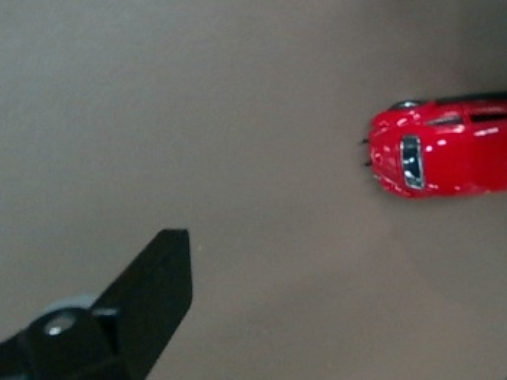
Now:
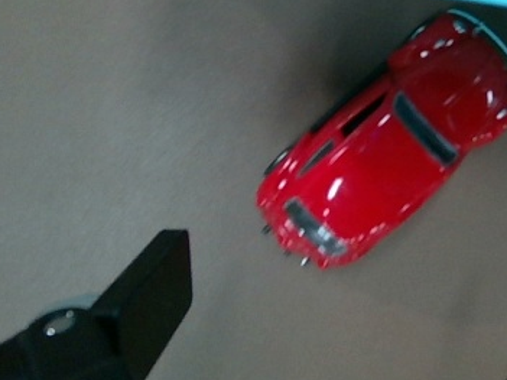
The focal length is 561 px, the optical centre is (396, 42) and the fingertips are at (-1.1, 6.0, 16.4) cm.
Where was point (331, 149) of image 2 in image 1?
[458, 123]
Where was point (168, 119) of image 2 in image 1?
[360, 29]
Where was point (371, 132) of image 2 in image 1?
[488, 129]
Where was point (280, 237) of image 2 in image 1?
[380, 152]
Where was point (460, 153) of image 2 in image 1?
out of view
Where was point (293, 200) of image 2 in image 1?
[415, 137]
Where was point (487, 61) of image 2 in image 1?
out of view
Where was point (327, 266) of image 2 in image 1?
[389, 189]
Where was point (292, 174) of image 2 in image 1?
[416, 120]
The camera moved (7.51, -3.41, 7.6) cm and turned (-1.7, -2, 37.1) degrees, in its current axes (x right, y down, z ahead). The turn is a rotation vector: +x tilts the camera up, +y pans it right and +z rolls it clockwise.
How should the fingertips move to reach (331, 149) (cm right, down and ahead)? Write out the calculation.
In image 1: (458, 123)
Lens distortion: small
Corrected for the turn = (458, 123) rotated by (1.7, 2, -37.1) degrees = (508, 48)
Shift in x = 508 - 331 = 177 px
Pixels from centre = 508 - 396 = 112 px
Depth = (focal length * move right - pixels from centre * move ahead) / shift = (561 * 7.51 - 112 * 7.6) / 177 = (4213.11 - 851.2) / 177 = 3361.91 / 177 = 19.0 cm
Right of the camera = (x - centre x) * depth / focal length = (331 - 396) * 19.0 / 561 = -2.2 cm
Down from the camera = (y - centre y) * depth / focal length = (149 - 42) * 19.0 / 561 = 3.6 cm
Offset = (right, down, depth) - fingertips = (-2.2, 3.6, 19.0) - (-1.1, 6.0, 16.4) = (-1.1, -2.4, 2.6) cm
Between the fingers? no
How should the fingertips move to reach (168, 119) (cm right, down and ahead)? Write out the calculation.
In image 1: (360, 29)
Lens distortion: small
Corrected for the turn = (360, 29) rotated by (1.7, 2, -37.1) degrees = (373, 32)
Shift in x = 373 - 168 = 205 px
Pixels from centre = 373 - 396 = -23 px
Depth = (focal length * move right - pixels from centre * move ahead) / shift = (561 * 7.51 - (-23) * 7.6) / 205 = (4213.11 - (-174.8)) / 205 = 4387.91 / 205 = 21.4 cm
Right of the camera = (x - centre x) * depth / focal length = (168 - 396) * 21.4 / 561 = -8.7 cm
Down from the camera = (y - centre y) * depth / focal length = (119 - 42) * 21.4 / 561 = 2.9 cm
Offset = (right, down, depth) - fingertips = (-8.7, 2.9, 21.4) - (-1.1, 6.0, 16.4) = (-7.6, -3.1, 5.0) cm
Between the fingers? no
